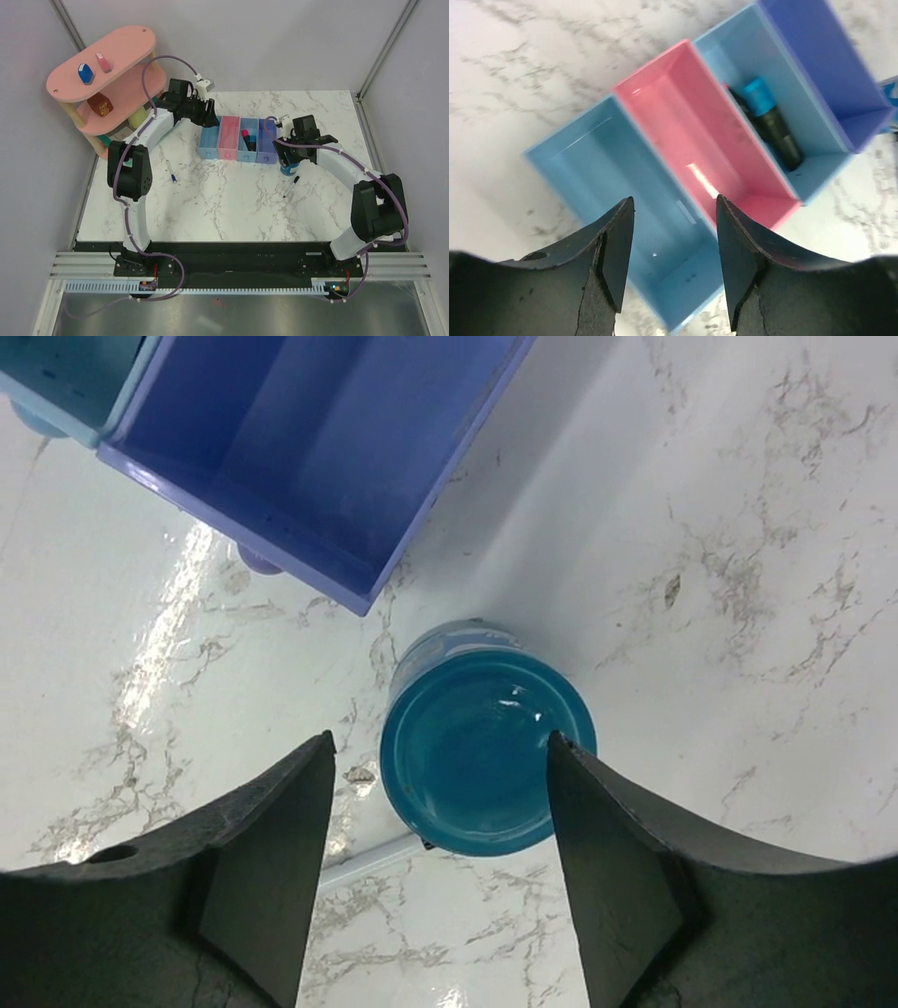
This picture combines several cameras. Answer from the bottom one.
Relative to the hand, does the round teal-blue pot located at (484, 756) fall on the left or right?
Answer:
Right for the round teal-blue pot located at (484, 756).
